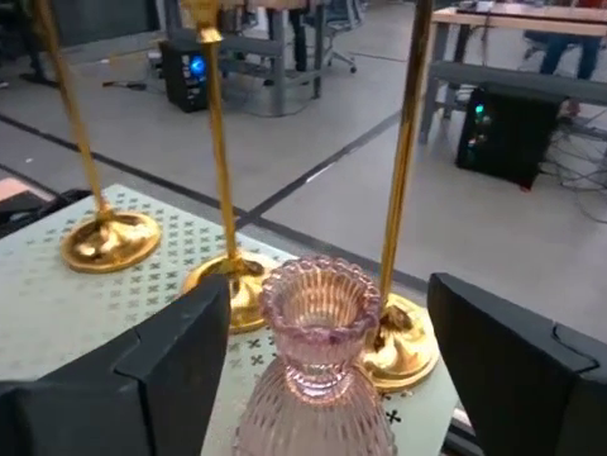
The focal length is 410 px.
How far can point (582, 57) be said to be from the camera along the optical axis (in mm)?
2549

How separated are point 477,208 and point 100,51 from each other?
4154mm

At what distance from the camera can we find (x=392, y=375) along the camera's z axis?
0.198 metres

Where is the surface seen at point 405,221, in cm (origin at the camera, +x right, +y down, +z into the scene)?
(51.6, -3.5, 209.0)

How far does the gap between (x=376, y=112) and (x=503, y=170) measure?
125.4 centimetres

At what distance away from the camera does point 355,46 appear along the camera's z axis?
4540mm

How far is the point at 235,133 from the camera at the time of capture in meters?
2.992

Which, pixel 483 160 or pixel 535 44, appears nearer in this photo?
pixel 483 160

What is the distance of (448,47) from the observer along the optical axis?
8.654 ft

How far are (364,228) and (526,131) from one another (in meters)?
1.075

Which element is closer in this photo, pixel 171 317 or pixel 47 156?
pixel 171 317

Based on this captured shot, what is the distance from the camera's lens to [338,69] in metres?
4.322

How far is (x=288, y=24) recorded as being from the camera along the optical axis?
3.337 metres

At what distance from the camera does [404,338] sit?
0.210 meters

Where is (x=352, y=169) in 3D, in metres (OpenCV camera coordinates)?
(0.299, -0.363, 2.543)

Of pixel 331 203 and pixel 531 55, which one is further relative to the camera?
pixel 531 55

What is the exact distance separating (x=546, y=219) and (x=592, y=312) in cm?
66.0
